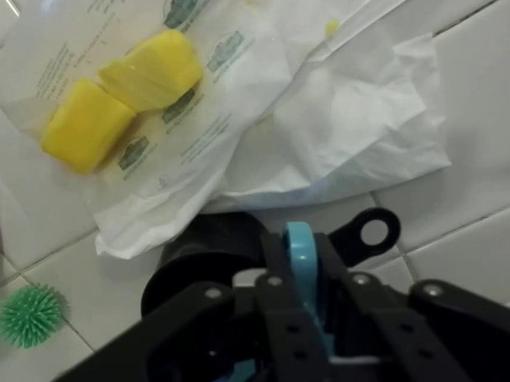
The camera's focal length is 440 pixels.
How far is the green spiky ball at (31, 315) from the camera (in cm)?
28.3
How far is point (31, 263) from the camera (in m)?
0.292
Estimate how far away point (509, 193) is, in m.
0.249
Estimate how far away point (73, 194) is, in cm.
26.8
